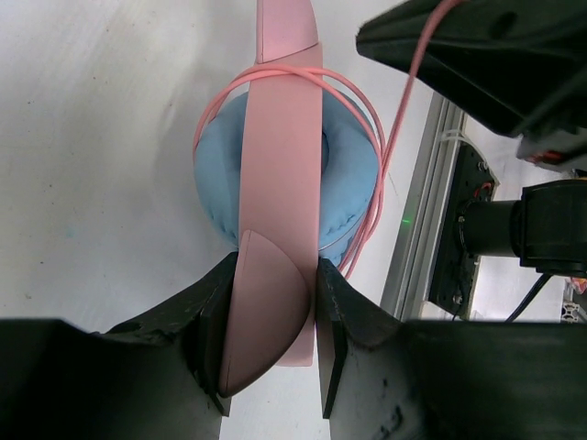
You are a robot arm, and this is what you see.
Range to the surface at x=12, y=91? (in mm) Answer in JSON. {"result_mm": 163}
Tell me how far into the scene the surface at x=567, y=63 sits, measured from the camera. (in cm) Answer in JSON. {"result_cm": 10.0}
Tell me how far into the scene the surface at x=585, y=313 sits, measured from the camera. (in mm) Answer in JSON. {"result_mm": 725}
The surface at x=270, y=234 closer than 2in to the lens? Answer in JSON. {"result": false}
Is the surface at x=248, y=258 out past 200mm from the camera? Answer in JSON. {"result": false}
